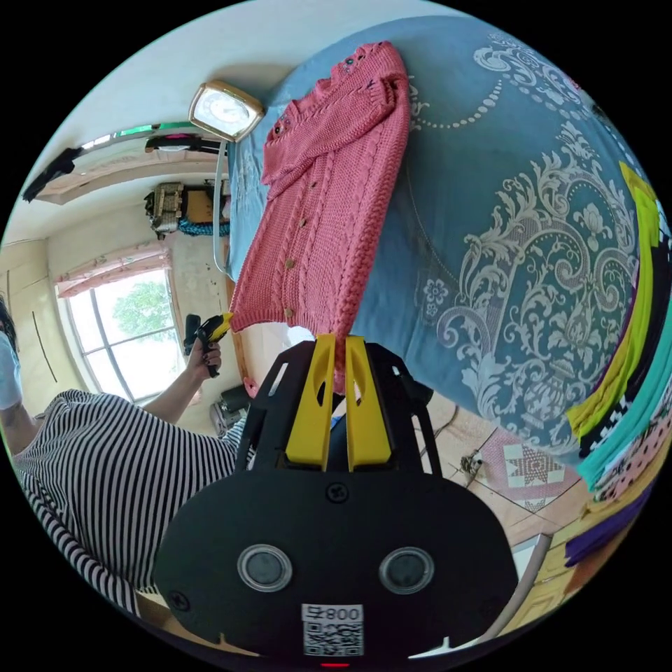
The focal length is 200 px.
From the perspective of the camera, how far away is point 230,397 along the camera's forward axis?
3993mm

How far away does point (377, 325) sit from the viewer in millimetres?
418

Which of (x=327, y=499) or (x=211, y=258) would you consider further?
(x=211, y=258)

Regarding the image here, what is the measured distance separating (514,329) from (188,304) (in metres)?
4.067

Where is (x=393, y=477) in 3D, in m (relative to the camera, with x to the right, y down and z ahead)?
(0.016, 0.040, 0.048)

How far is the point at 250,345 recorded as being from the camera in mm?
3678

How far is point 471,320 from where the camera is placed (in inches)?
10.74

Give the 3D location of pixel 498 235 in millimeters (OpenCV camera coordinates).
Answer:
(237, -156, 206)

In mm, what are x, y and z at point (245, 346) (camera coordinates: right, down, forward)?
(-2000, 117, 3938)

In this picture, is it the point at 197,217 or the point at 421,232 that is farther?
the point at 197,217

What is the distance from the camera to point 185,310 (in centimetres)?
289.9

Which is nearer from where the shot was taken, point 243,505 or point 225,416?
point 243,505

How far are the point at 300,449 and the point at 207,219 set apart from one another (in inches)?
123.37

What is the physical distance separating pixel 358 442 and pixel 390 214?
0.400m

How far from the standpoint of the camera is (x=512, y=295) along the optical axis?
21.5 cm

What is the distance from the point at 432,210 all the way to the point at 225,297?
391.6cm

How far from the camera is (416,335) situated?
0.354 m

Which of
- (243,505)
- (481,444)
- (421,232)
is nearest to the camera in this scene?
(243,505)

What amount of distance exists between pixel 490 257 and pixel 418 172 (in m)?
0.198

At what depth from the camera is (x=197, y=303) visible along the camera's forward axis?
3.012 meters

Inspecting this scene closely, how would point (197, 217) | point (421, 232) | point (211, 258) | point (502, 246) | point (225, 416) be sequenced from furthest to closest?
point (225, 416) → point (211, 258) → point (197, 217) → point (421, 232) → point (502, 246)

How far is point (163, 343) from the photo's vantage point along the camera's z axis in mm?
2942

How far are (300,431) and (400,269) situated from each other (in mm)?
356
